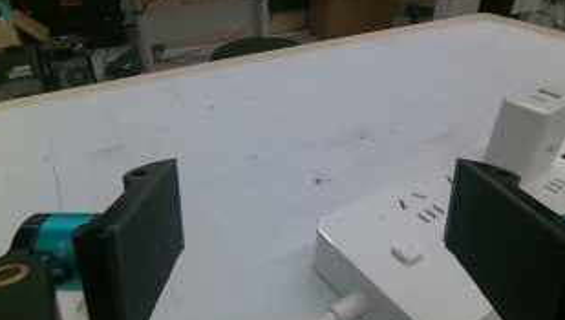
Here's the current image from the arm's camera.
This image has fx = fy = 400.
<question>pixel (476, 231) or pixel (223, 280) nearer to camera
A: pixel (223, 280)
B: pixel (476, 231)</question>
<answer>B</answer>
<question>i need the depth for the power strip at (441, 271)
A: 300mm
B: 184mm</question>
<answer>B</answer>
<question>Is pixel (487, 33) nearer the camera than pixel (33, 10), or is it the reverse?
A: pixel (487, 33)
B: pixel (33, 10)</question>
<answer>A</answer>
